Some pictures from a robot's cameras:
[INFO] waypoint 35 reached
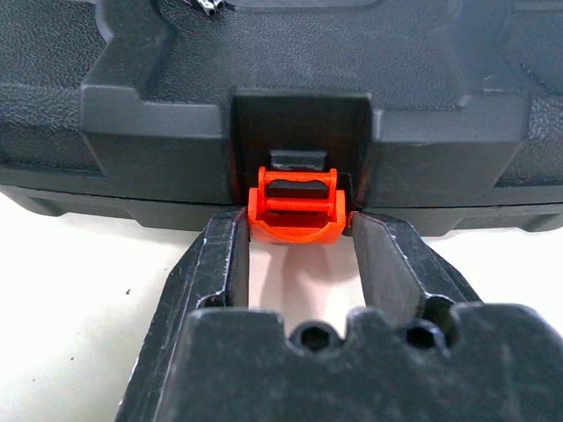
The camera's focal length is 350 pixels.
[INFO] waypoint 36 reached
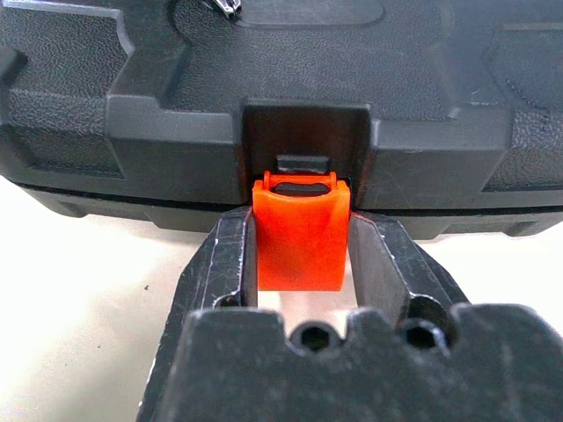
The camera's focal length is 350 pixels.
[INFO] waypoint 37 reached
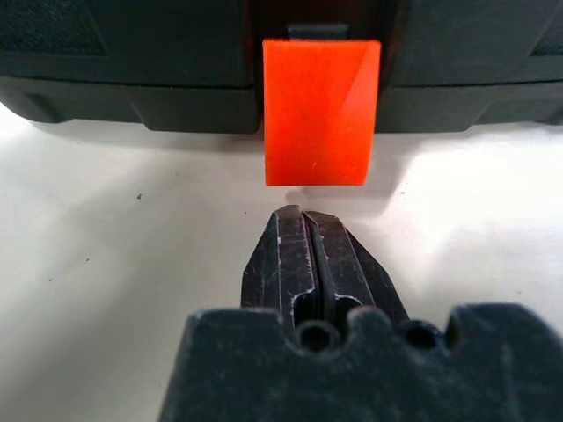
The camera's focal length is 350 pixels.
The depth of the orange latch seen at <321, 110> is 8.0 cm.
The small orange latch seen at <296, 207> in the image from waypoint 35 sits 10.0 cm from the camera.
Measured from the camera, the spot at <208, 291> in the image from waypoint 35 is 6.3 cm away.
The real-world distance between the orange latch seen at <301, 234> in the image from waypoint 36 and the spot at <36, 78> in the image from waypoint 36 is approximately 8.5 cm.
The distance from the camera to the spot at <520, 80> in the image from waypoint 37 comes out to 9.6 cm.
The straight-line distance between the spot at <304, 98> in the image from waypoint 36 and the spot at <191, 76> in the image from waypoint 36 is 3.2 cm.
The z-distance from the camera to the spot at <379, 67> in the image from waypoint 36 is 9.8 cm.
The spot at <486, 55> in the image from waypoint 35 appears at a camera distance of 9.3 cm.
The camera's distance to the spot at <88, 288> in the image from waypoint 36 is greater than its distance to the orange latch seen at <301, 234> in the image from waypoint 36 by 2.8 cm.
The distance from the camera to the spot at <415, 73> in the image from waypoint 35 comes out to 8.9 cm.
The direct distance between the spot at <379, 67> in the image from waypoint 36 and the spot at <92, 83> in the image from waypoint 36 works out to 8.0 cm.
